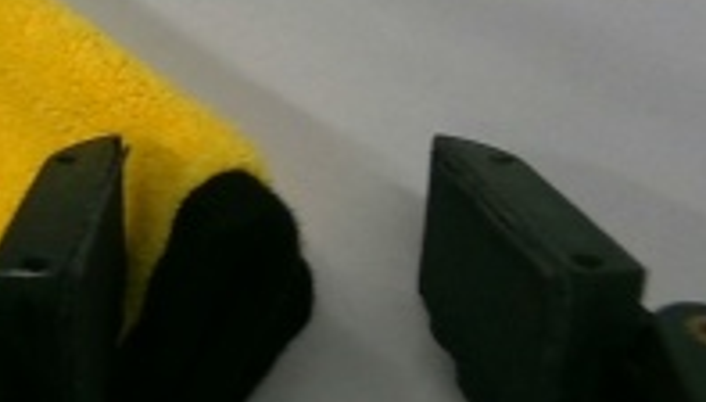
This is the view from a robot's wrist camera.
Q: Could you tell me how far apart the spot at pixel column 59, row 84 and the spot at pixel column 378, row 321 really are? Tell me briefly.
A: Approximately 5.7 centimeters.
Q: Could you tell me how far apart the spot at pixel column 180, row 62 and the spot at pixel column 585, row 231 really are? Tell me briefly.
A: Approximately 8.1 centimeters.
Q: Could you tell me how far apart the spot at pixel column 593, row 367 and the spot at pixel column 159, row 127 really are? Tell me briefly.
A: Approximately 5.5 centimeters.
